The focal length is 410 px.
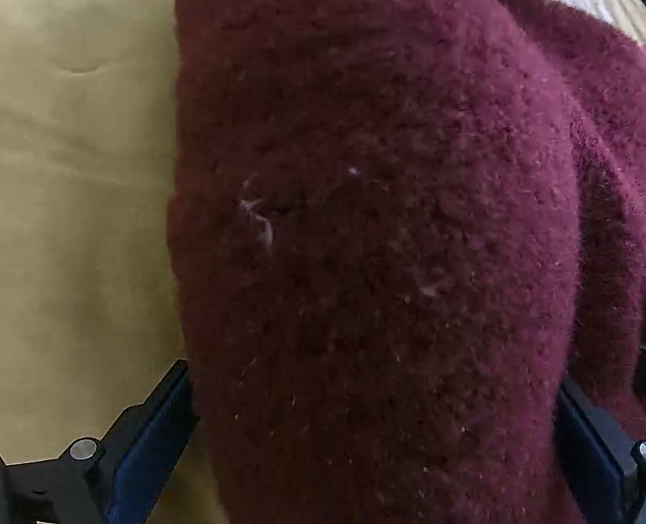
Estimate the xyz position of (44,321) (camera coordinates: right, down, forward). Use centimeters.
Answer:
(-8.6, 1.9, 10.2)

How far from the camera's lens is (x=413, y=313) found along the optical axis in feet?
0.214

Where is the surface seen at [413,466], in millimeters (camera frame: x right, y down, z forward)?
(15, 35, 62)

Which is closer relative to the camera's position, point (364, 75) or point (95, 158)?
point (364, 75)

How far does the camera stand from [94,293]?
0.358 ft

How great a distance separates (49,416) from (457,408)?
0.115 m

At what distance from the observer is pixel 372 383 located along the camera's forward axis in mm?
65

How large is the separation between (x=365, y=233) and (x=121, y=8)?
0.146 meters

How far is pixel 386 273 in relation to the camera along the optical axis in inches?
2.59

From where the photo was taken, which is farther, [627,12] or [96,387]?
[627,12]

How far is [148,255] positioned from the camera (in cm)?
11.7

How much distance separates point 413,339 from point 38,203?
120 mm

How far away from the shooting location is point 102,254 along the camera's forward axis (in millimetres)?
112

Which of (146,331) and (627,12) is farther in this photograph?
(627,12)

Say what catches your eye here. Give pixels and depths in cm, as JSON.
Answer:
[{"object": "dark red fleece garment", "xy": [359, 102], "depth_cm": 6.9}]

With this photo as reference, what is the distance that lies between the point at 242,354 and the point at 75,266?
73 mm

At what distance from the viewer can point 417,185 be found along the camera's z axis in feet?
0.218

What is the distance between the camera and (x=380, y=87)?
0.068m
